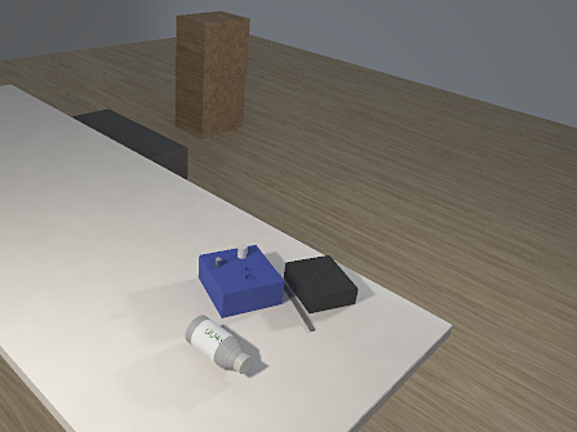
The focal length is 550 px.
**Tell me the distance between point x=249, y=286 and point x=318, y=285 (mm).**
136

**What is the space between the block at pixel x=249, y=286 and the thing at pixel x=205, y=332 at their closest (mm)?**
47

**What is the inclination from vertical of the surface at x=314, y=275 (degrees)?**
90

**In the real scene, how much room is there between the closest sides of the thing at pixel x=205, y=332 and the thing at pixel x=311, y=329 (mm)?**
145

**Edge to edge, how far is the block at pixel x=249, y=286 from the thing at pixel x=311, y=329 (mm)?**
21

